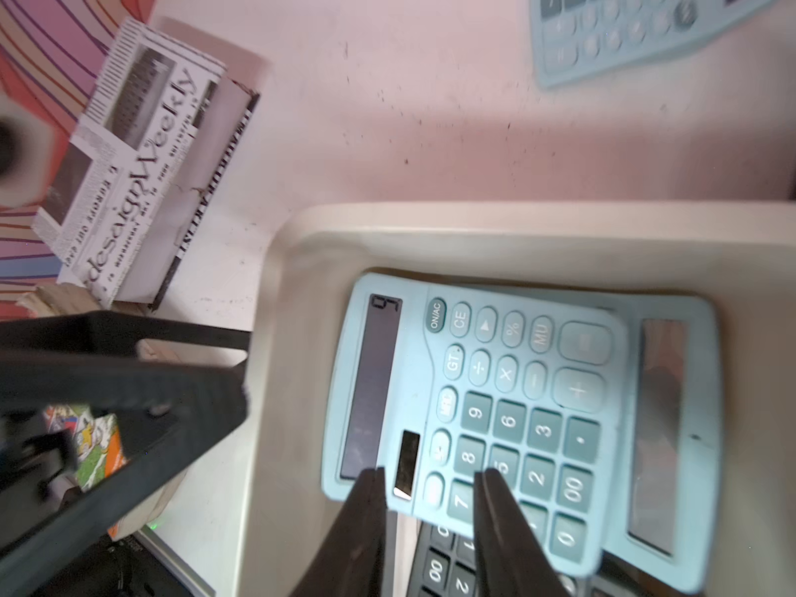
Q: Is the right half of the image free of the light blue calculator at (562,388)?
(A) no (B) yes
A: A
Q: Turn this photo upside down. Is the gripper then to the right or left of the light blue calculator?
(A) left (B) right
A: B
